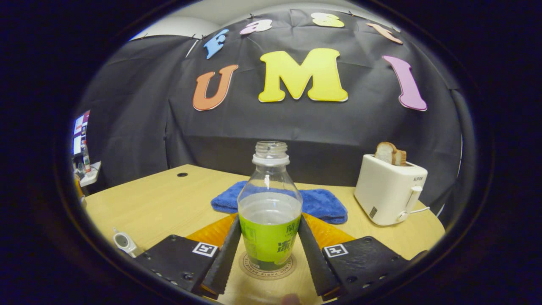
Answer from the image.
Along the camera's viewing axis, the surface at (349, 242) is 0.063 m out.
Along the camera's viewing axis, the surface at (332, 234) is 0.083 m out.
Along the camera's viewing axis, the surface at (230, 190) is 0.357 m out.
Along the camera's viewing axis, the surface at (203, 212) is 0.291 m out.
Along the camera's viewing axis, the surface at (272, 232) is 0.097 m out.
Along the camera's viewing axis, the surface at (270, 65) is 0.487 m out.
